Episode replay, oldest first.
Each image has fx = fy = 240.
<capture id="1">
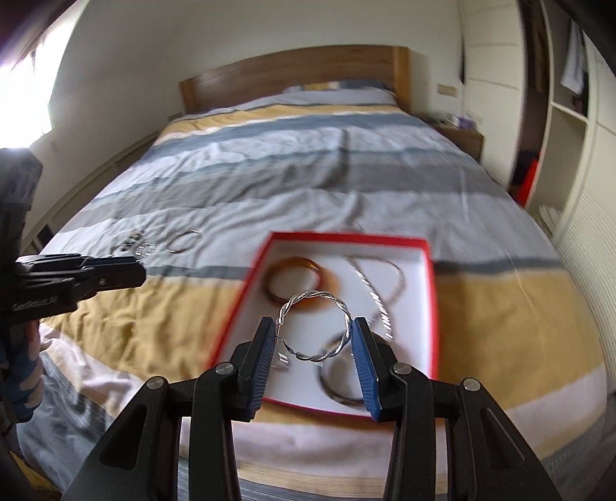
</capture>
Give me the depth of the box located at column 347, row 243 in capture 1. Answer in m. 0.301
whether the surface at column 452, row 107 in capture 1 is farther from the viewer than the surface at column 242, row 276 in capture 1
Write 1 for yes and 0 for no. 1
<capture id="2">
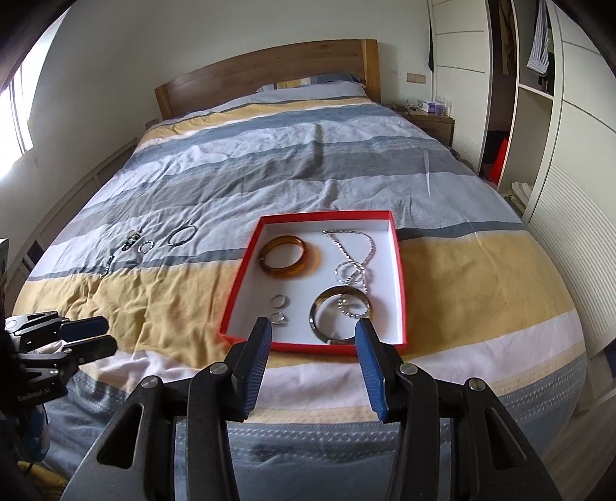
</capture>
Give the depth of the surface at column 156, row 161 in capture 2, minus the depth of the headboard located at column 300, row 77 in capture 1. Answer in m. -0.443
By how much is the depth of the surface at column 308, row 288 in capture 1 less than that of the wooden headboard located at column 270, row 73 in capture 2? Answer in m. 1.074
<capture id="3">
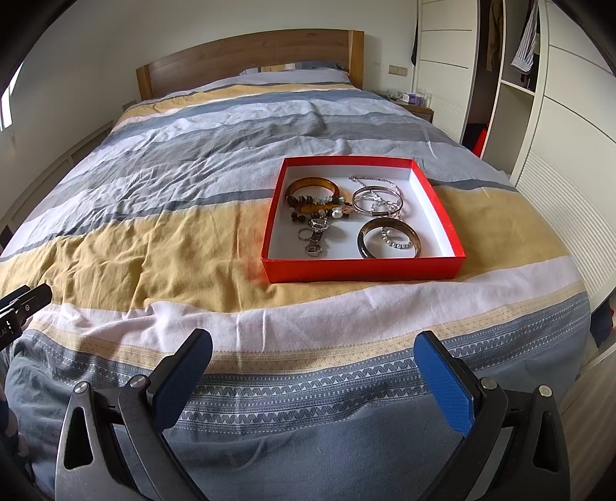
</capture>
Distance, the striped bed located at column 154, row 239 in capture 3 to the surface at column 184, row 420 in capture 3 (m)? 0.237
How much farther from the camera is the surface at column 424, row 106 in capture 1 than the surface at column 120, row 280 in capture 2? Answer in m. 1.076
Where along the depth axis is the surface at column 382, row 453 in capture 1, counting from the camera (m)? 0.142
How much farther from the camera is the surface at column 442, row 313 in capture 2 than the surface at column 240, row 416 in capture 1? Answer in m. 0.185
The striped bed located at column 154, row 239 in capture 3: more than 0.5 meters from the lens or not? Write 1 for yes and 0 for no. 0
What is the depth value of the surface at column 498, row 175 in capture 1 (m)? 1.107
